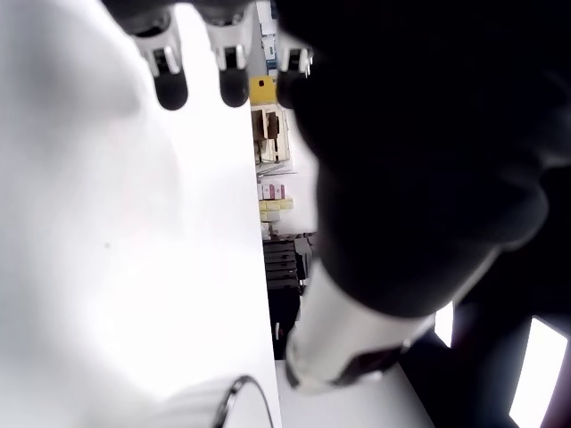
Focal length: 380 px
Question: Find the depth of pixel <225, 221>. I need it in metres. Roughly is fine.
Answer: 0.26 m

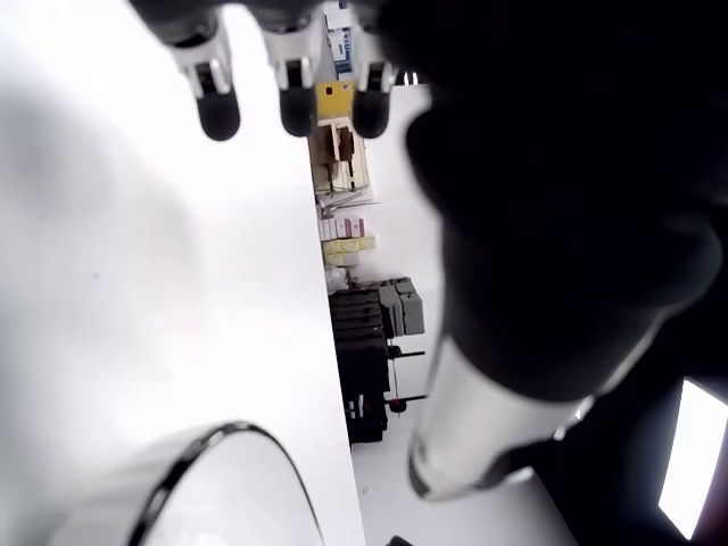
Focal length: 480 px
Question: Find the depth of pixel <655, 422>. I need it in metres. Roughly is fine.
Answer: 2.02 m

